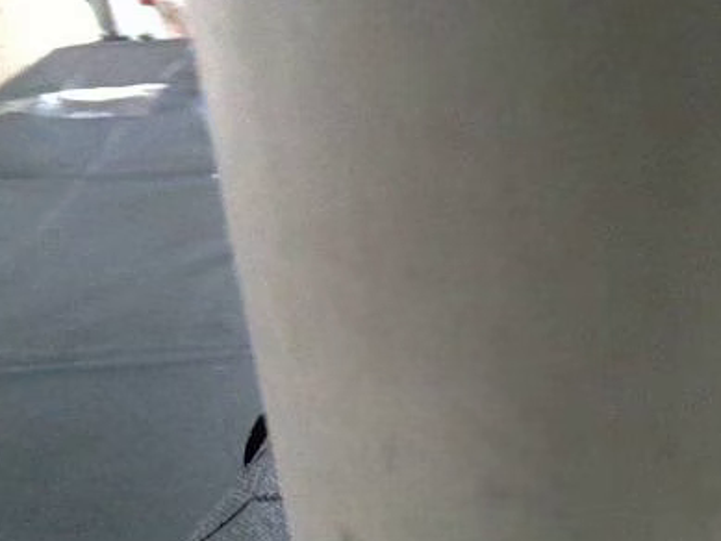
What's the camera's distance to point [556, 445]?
4.4 centimetres.
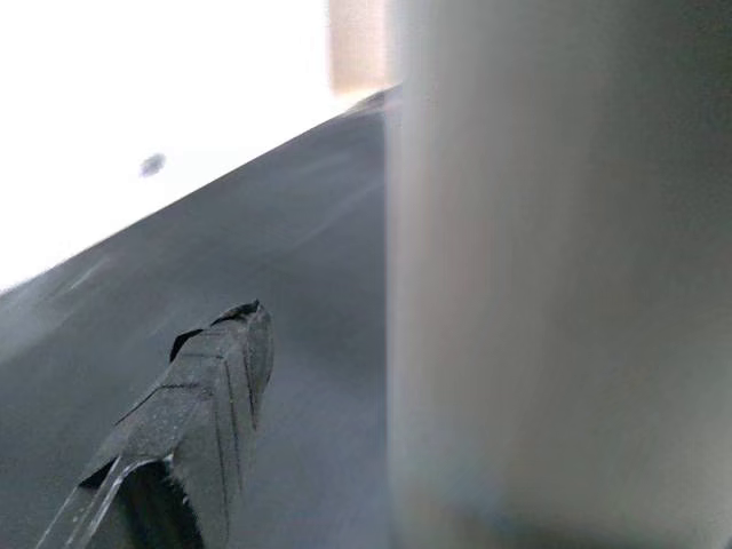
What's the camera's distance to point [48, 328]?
28.6 centimetres.
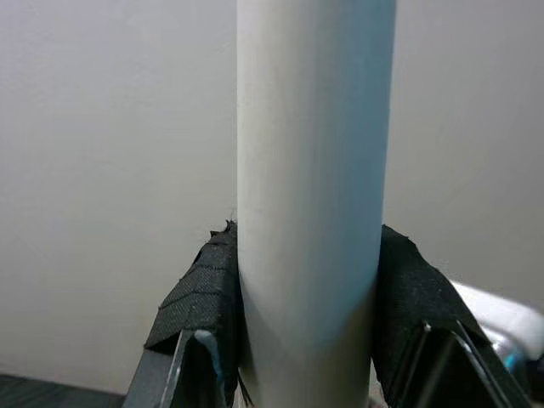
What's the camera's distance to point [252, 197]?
6.9 centimetres.
